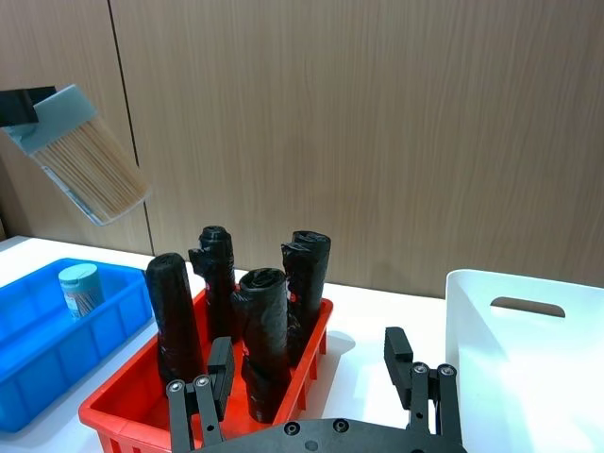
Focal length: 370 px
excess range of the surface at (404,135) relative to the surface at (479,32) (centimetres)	7.2
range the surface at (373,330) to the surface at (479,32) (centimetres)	41.8
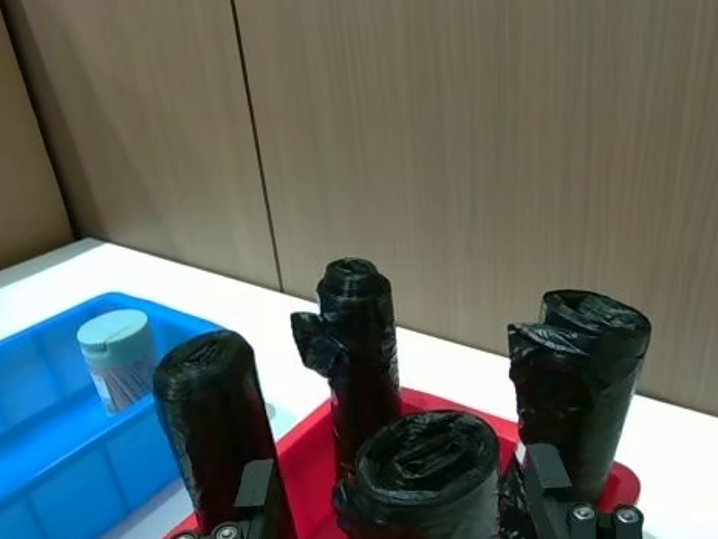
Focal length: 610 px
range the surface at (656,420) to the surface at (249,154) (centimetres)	43.8
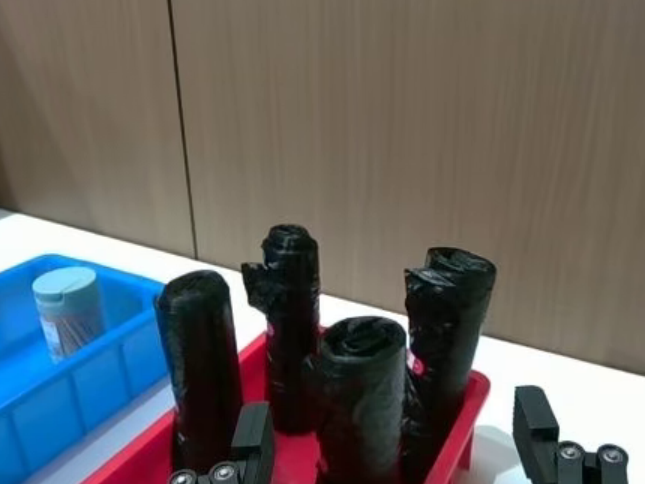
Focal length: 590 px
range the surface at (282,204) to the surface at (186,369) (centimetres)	33.9
